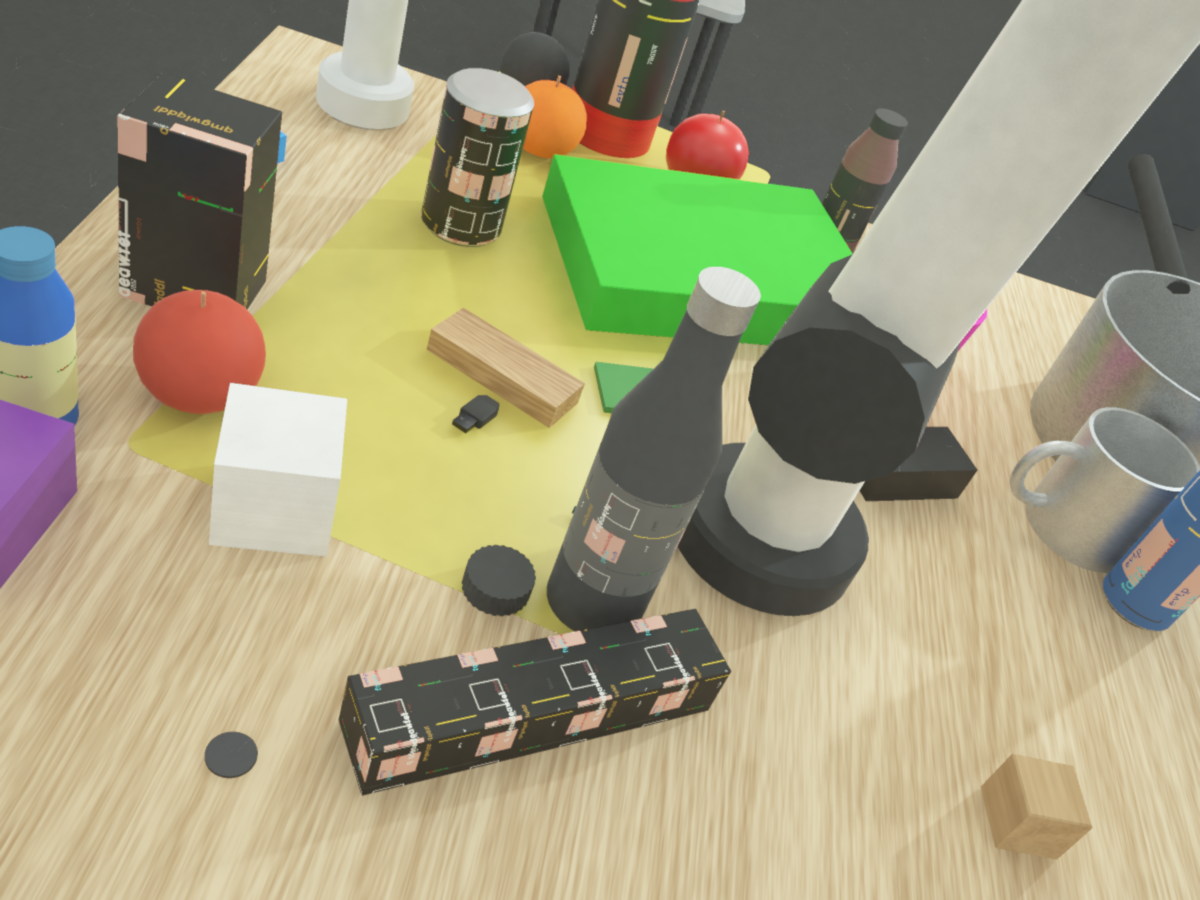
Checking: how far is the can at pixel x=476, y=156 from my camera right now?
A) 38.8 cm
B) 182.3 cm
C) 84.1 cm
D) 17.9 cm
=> C
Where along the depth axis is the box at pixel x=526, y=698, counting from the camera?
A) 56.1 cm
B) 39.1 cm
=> A
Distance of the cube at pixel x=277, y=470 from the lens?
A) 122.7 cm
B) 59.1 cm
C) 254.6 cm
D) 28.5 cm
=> B
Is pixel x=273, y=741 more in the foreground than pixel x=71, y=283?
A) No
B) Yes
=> B
